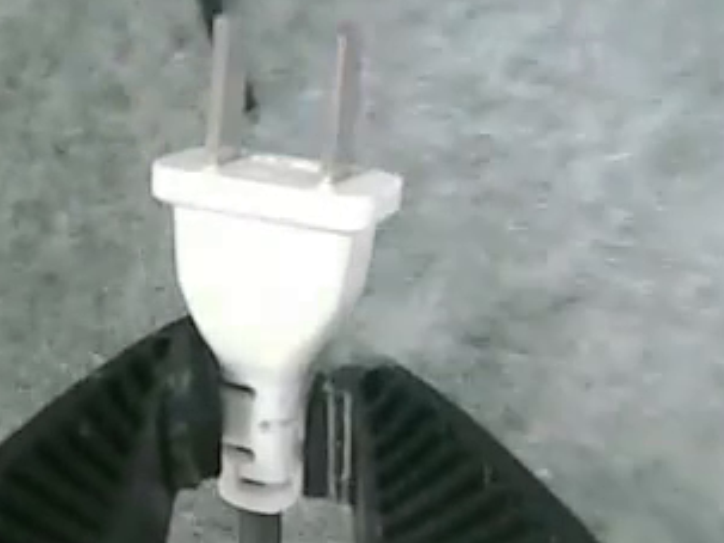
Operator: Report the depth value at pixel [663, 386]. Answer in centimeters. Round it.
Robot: 18 cm
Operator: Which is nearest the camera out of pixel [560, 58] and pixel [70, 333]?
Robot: pixel [560, 58]
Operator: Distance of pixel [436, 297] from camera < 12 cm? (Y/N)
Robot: N
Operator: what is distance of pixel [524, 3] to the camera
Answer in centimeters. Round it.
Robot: 16 cm
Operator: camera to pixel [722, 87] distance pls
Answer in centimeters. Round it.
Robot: 16 cm
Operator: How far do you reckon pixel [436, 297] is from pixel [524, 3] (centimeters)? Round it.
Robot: 5 cm
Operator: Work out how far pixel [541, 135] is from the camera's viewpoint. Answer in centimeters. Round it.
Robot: 17 cm
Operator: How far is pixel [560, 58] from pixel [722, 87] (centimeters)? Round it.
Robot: 2 cm
